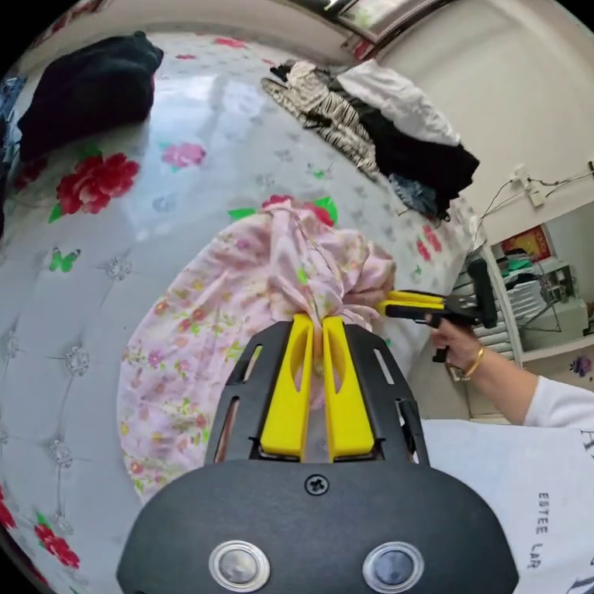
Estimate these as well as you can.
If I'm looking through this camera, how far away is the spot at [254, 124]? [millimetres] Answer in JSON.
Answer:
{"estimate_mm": 530}
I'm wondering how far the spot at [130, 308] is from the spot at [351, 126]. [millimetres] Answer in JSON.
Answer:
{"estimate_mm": 959}
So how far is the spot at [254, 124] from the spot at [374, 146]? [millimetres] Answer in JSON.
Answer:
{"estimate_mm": 533}
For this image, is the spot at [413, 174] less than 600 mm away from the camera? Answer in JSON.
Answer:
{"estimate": false}
